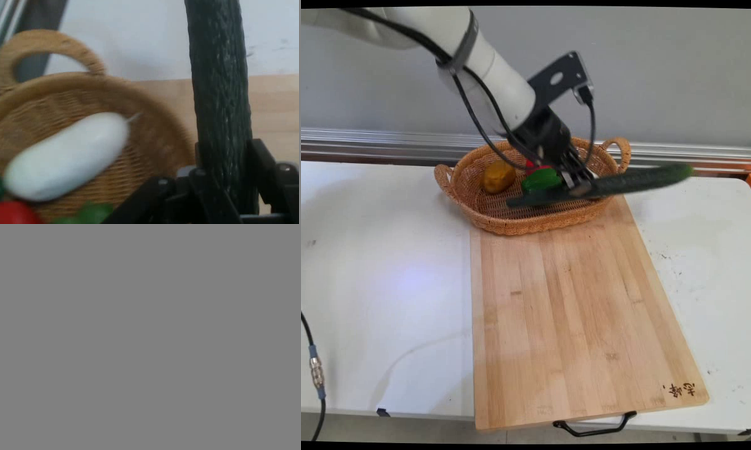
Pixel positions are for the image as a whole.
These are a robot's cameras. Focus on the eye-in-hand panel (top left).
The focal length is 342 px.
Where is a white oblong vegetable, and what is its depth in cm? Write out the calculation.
Pixel: (64, 158)
Edges: (59, 131), (86, 182)
Size in the image = sqrt((86 - 59)^2 + (182 - 131)^2) = 58 px
Real size: about 5.6 cm
Depth = focal length * real size / size in the image = 342 * 5.6 / 58 = 33.0 cm
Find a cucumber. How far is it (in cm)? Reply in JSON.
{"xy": [219, 80], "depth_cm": 16.3}
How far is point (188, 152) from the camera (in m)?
0.31
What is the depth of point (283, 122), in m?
0.37
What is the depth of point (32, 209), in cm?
32.9
